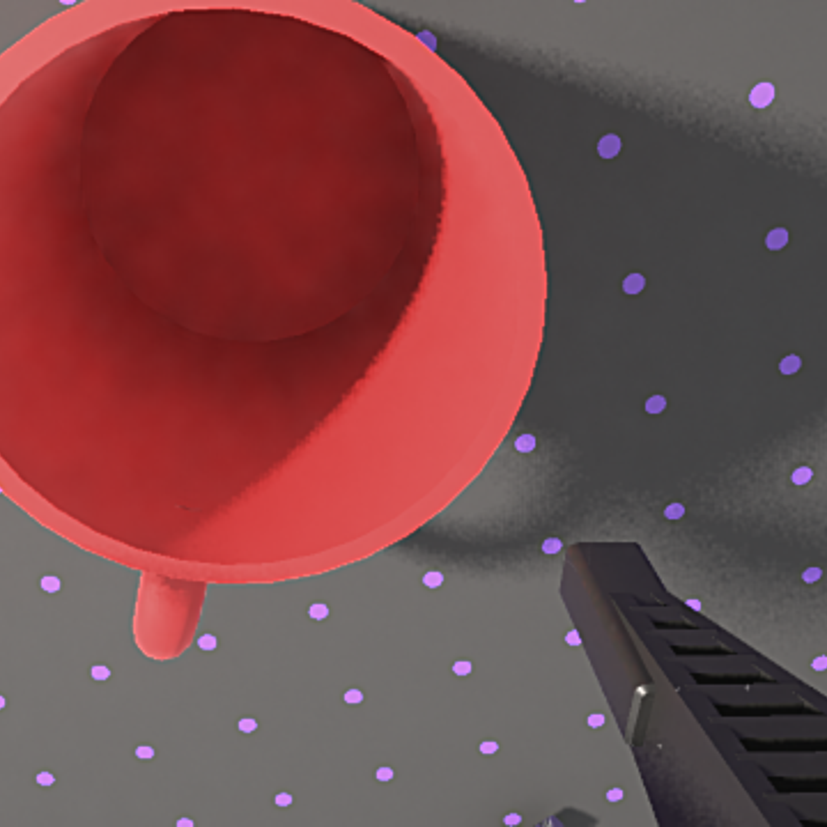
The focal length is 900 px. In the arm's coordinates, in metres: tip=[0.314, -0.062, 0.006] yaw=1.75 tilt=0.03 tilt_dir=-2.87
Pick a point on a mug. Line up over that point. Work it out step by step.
Mug: at (226, 288)
Where the gripper would land: (232, 306)
Error right in the image ≈ 0.000 m
Error up in the image ≈ 0.003 m
Image right, in the arm's axes = (cos(yaw), sin(yaw)) = (cos(1.75), sin(1.75)) = (-0.178, 0.984)
Image up, in the arm's axes = (-sin(yaw), cos(yaw)) = (-0.984, -0.178)
Move = error right × image right + error up × image up = 0.000 × (-0.178, 0.984) + 0.003 × (-0.984, -0.178) = (-0.003, -0.001) m
New position = tip + move = (0.314, -0.062) + (-0.003, -0.001) = (0.311, -0.063) m
Length of the move = √((-0.003)² + (-0.001)²) = 0.003 m
Lined up to begin with (within 0.02 m)? 0.003 < 0.02, so yes
